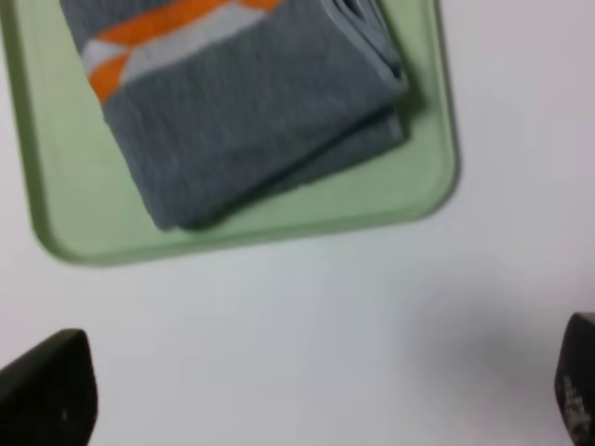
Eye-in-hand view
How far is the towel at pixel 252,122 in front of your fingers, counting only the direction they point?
20.8 cm
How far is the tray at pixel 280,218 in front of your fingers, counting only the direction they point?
22.8 cm
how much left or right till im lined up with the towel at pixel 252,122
3.0 cm left
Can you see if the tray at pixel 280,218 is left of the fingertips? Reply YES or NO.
YES
